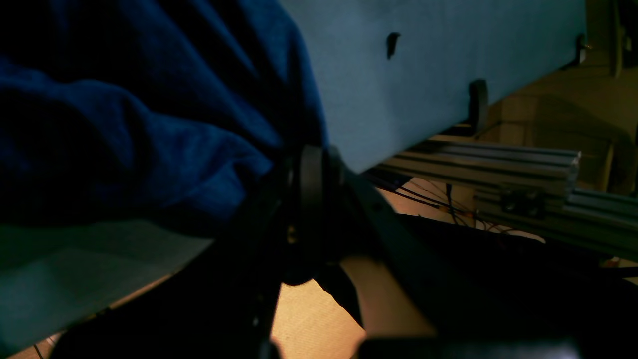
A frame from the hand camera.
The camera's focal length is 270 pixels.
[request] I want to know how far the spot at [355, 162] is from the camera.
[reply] 0.225m.
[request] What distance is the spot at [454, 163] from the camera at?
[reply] Its depth is about 0.461m.
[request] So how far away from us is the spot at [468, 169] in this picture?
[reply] 0.449m.
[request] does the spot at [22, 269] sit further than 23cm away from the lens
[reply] nope
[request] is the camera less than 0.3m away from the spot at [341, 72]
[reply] yep
